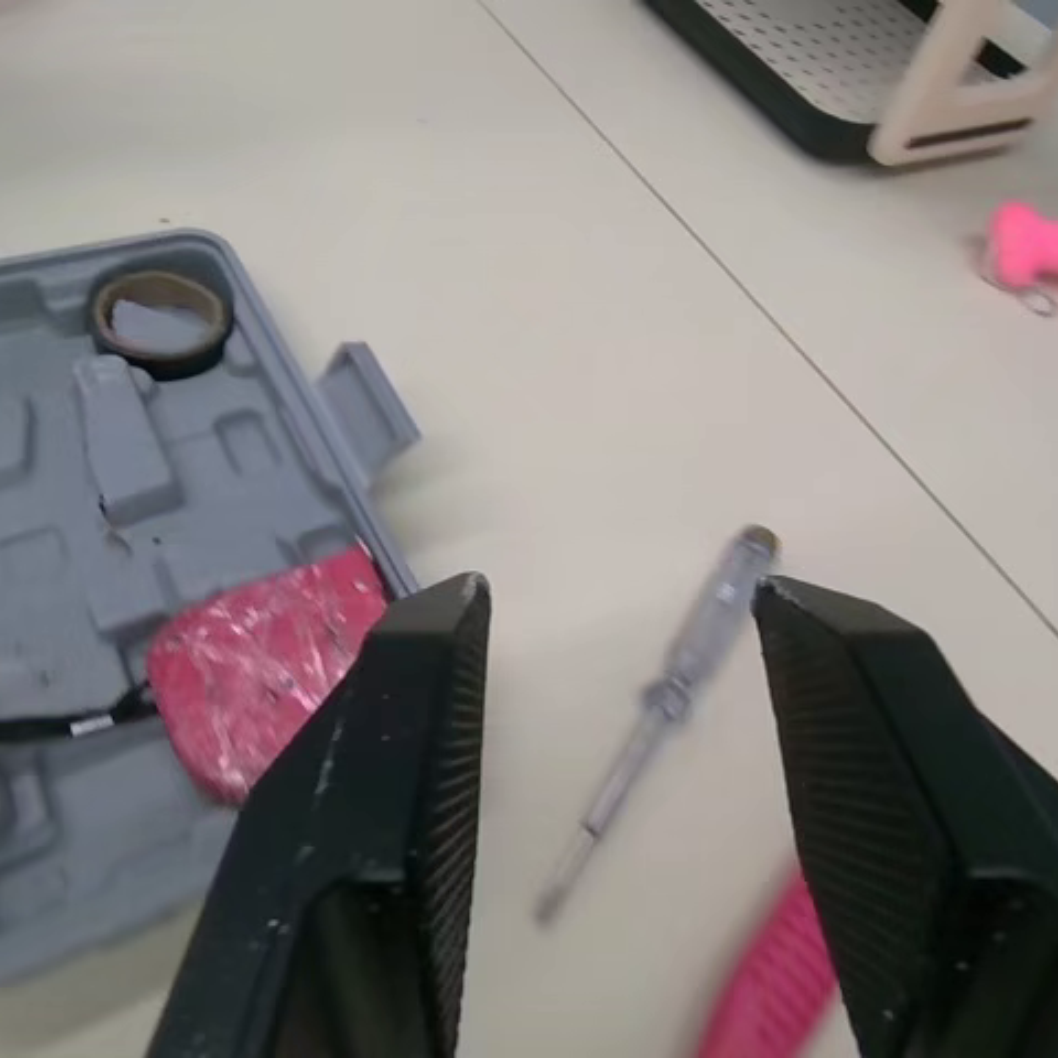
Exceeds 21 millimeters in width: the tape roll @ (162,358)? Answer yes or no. yes
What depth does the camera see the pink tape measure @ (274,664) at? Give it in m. 0.201 meters
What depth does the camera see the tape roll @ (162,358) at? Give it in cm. 25.2 centimeters
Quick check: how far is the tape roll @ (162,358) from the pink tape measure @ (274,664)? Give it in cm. 10.9 centimeters
